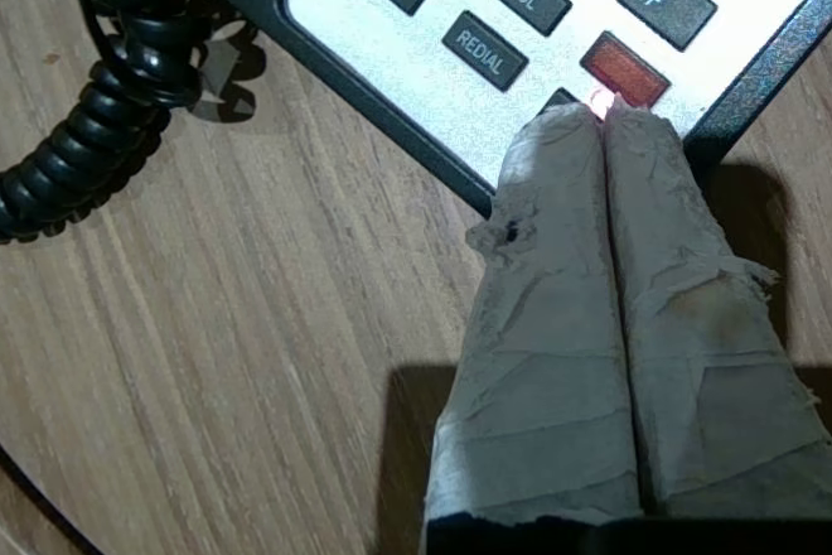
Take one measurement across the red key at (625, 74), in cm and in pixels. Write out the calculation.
True span ≈ 1.5 cm
Opposite edges: (591, 46), (657, 100)
Span in the image = √((657 - 591)² + (100 - 46)²) = 85 px
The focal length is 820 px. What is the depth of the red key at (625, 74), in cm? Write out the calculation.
Distance = focal length · true span / span in the image = 820 · 1.5 / 85 = 14.5 cm
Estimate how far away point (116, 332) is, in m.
0.191
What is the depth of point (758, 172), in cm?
17.9
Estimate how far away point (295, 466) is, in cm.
18.7
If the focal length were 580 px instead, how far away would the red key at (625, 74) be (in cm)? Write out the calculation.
Distance = focal length · true span / span in the image = 580 · 1.5 / 85 = 10.2 cm
